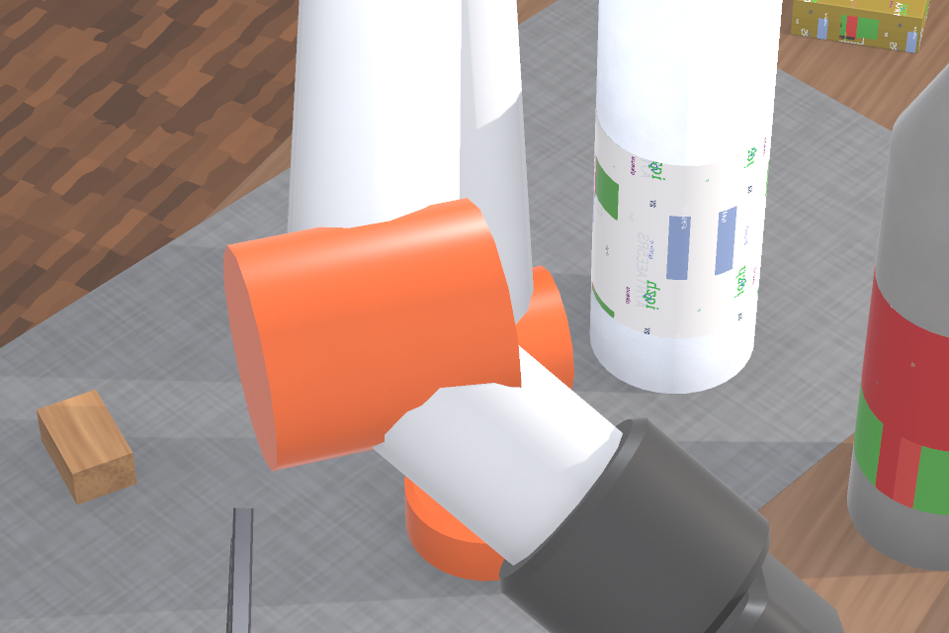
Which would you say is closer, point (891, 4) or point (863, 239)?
point (863, 239)

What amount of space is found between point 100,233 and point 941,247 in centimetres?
150.4

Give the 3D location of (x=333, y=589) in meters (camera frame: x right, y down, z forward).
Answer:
(-0.069, 0.134, 1.347)

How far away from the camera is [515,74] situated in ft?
3.96

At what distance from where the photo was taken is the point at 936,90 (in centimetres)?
120.6

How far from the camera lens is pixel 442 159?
0.77 m

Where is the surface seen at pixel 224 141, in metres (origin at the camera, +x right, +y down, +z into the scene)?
(-0.246, -0.172, 2.713)

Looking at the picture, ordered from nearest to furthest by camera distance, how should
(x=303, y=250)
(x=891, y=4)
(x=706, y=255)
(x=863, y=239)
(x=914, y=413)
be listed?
1. (x=303, y=250)
2. (x=914, y=413)
3. (x=706, y=255)
4. (x=863, y=239)
5. (x=891, y=4)

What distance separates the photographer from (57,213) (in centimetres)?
263.6

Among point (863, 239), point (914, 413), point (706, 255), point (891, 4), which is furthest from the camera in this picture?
point (891, 4)

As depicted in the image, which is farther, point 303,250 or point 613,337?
point 613,337

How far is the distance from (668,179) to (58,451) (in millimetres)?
335

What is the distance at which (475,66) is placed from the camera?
46.82 inches

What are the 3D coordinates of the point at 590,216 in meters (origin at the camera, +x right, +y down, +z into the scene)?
(0.065, -0.056, 1.550)

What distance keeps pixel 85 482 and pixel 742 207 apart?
35.6 centimetres

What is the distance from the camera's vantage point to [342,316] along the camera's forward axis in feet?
2.35

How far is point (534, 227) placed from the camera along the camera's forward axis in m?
1.54

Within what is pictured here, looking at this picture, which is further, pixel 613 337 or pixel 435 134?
pixel 613 337

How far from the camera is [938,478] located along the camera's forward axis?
4.298 ft

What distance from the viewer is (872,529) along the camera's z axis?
4.458 ft

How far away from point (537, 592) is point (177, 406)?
0.73 meters

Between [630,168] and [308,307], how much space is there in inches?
25.67

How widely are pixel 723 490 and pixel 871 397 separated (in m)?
0.58
